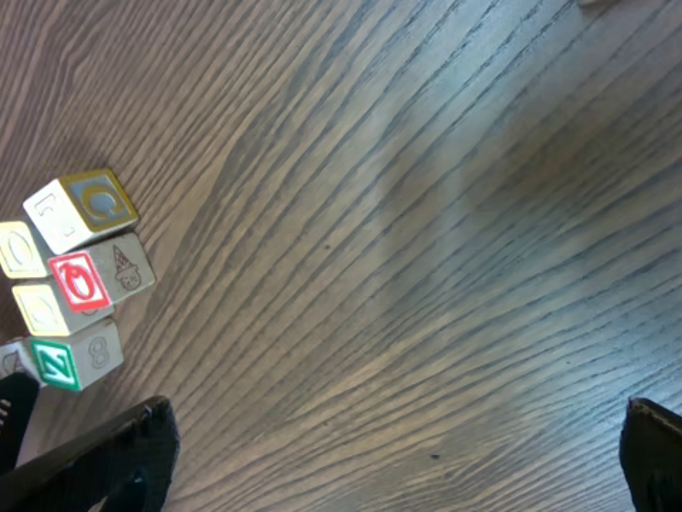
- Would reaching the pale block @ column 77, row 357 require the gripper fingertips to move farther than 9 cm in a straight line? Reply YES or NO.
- YES.
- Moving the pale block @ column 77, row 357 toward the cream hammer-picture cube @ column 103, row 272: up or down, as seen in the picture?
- Up.
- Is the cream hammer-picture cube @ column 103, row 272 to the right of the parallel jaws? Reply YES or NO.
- NO.
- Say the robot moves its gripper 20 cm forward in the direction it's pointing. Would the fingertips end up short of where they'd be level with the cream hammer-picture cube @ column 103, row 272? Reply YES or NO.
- NO.
